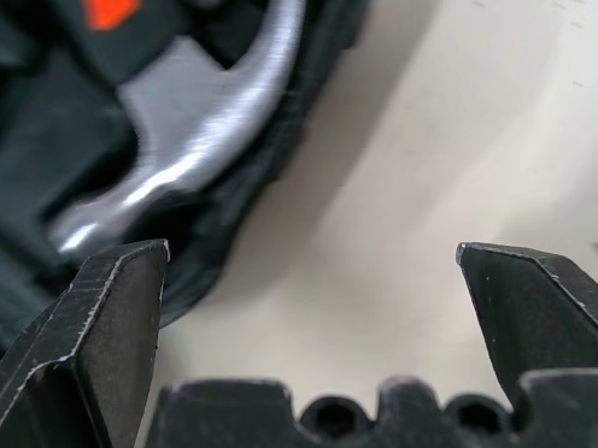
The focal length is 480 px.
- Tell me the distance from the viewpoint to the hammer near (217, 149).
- 12.2 centimeters
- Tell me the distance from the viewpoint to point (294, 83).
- 12.8 centimeters
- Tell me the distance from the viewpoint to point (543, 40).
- 14.1 centimeters
